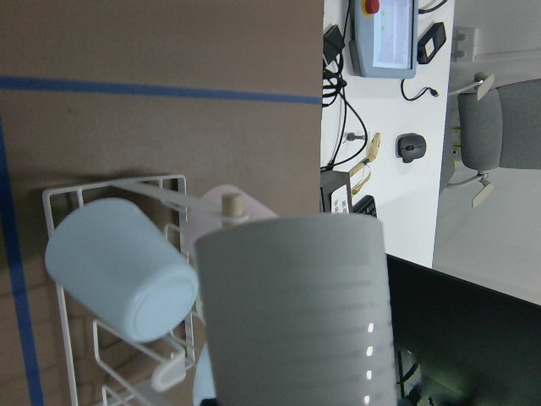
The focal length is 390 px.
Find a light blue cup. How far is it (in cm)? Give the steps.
Position in the image: (107, 254)
Edge pixels: (68, 215), (177, 324)
Size in pixels = sqrt((177 - 68)**2 + (324 - 215)**2) = 154 px
Actual size ~ 10.3 cm
Depth = focal length * actual size / size in pixels = 390 * 10.3 / 154 = 26.1 cm
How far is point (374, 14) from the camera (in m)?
0.743
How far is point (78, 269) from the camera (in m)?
0.243
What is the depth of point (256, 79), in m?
0.473
